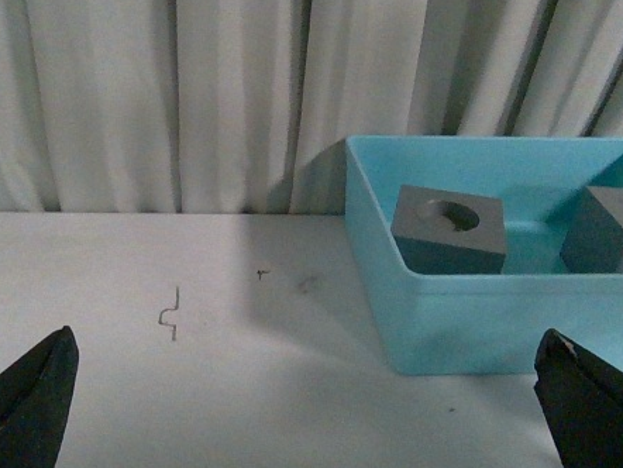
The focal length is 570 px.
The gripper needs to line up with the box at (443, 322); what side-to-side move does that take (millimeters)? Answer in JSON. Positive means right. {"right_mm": 131}
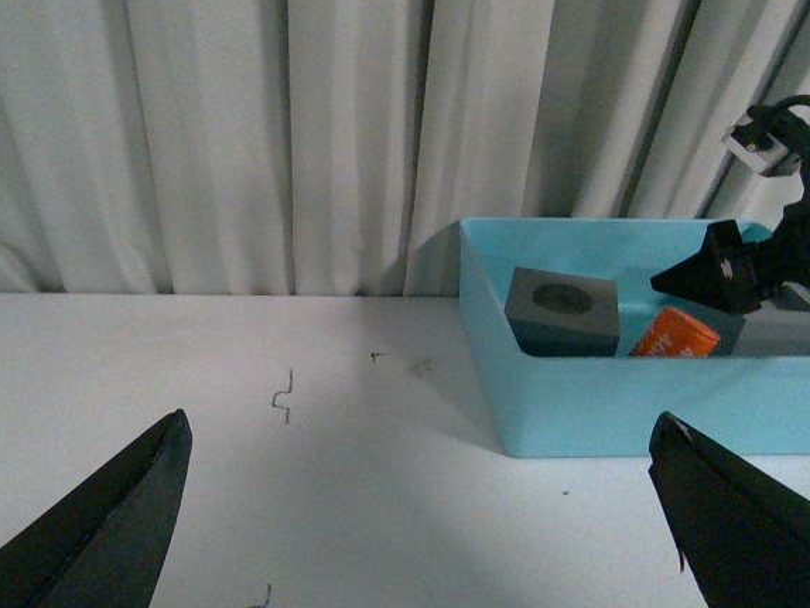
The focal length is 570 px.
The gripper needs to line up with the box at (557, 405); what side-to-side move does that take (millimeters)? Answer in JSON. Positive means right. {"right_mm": 131}
